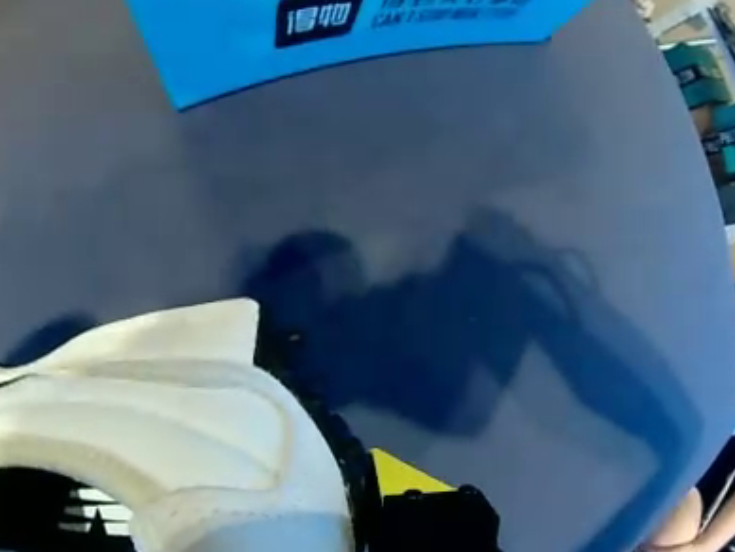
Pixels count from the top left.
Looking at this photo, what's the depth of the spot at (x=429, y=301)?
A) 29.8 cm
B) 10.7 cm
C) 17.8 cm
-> A)
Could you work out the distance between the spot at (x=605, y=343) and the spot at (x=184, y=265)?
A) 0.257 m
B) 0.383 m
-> B)
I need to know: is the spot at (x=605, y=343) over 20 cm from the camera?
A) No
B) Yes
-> B)
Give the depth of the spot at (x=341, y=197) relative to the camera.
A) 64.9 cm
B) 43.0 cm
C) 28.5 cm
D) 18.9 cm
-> C)
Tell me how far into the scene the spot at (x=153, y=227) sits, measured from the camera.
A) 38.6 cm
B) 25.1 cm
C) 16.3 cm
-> B)
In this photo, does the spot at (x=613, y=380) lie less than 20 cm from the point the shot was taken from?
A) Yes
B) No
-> B)
